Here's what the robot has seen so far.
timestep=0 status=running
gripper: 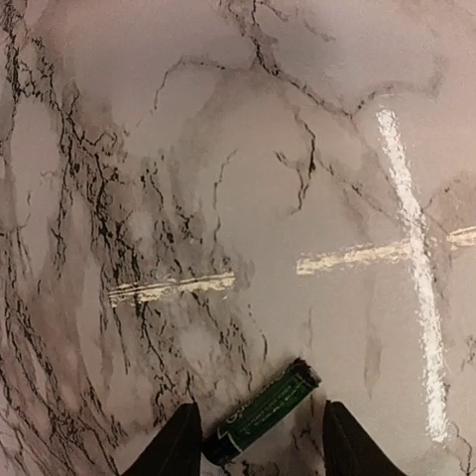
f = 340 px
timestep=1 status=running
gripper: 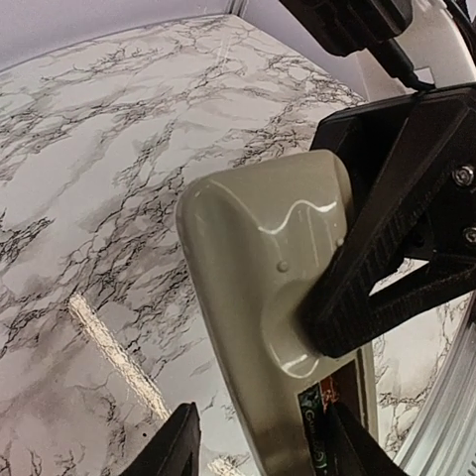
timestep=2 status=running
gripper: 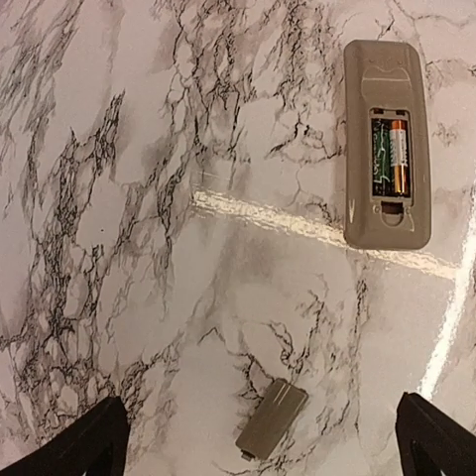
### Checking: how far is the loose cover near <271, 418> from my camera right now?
19 centimeters

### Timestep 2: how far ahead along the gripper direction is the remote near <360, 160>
11 centimeters

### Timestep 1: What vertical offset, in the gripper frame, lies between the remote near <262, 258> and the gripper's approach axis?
up: 6 centimeters

